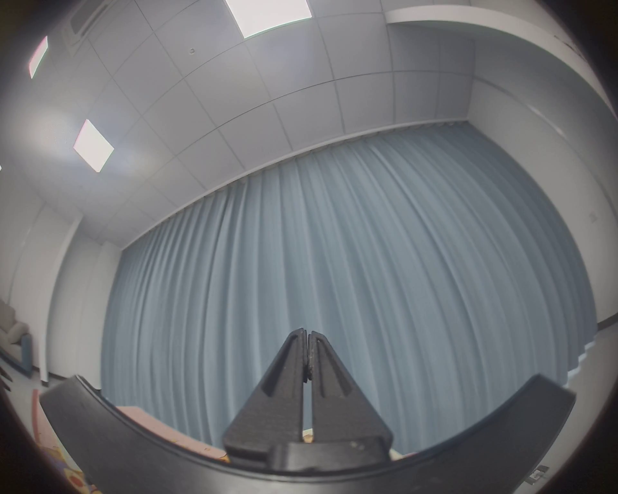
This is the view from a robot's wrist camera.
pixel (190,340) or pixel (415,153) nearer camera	Pixel (190,340)
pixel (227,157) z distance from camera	62 in
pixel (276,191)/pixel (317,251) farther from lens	Pixel (276,191)
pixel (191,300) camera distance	43 in
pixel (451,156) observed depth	44 in
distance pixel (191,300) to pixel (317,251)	41 in
